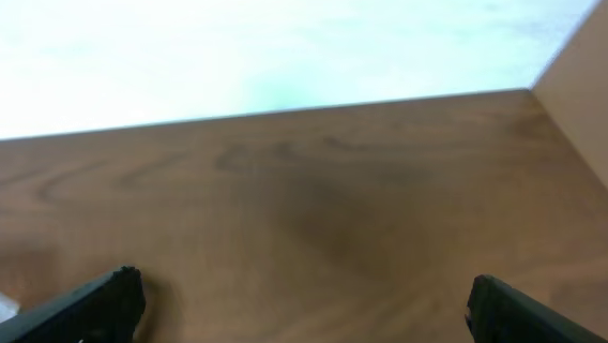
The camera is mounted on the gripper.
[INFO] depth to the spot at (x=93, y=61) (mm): 435
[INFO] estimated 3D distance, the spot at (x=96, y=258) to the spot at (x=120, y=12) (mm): 290
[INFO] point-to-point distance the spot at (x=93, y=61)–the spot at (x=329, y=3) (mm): 305
